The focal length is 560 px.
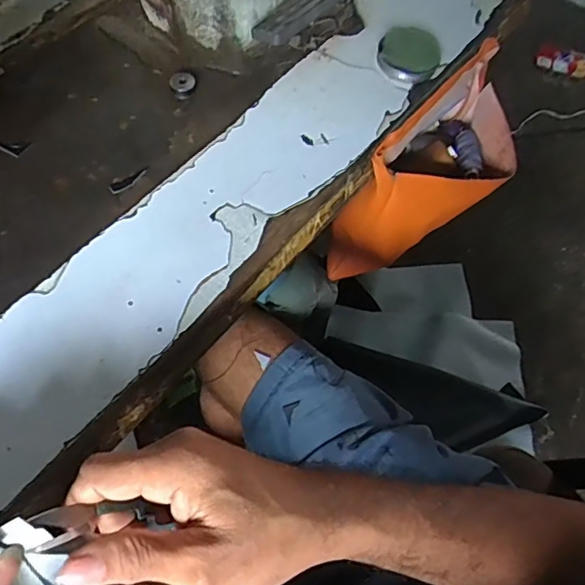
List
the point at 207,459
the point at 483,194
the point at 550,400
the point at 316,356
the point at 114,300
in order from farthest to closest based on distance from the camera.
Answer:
1. the point at 550,400
2. the point at 316,356
3. the point at 483,194
4. the point at 114,300
5. the point at 207,459

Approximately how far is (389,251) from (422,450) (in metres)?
0.195

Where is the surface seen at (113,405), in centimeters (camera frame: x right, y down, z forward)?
(-11.1, 7.0, 34.3)

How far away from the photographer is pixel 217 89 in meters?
0.476

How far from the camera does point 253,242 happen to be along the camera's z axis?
0.401m

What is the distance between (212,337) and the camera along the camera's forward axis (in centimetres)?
39.6

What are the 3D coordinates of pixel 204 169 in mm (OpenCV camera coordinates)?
(-68, -94, 426)

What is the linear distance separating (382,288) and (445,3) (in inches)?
26.62

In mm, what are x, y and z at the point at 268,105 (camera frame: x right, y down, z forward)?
(-19, -154, 459)

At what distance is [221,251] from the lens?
39.5 centimetres

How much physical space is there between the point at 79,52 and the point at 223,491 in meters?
0.399

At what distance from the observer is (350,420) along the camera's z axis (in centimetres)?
54.0

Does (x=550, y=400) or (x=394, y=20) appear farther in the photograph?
(x=550, y=400)

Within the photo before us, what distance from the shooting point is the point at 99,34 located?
1.610 ft

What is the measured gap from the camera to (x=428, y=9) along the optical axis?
1.764 ft

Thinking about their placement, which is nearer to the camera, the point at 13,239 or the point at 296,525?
the point at 296,525

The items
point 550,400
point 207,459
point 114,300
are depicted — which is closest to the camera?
point 207,459

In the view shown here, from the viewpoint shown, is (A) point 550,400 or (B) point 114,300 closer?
(B) point 114,300

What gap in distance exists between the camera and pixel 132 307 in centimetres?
37.1

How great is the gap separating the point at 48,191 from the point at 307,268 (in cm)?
28.6

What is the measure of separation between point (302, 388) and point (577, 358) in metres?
0.896

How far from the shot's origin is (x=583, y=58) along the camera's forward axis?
1.756 metres

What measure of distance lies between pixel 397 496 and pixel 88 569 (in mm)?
168
